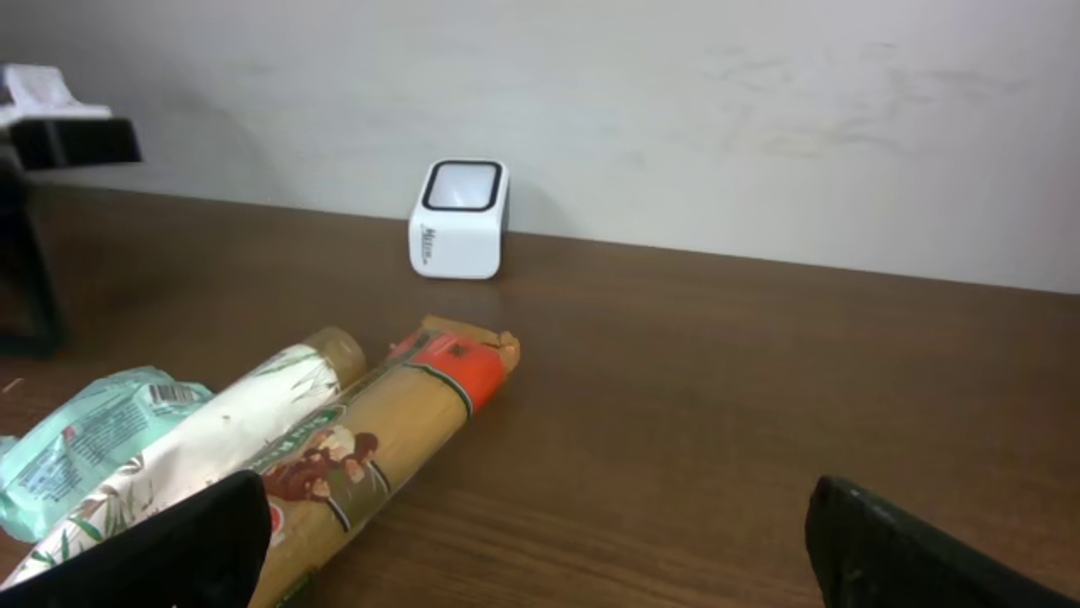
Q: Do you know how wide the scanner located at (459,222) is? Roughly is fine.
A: Looks like 10 centimeters.
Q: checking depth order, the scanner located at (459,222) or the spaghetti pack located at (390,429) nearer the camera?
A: The spaghetti pack is closer to the camera.
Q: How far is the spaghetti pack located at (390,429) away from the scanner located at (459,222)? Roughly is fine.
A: ~28 centimeters
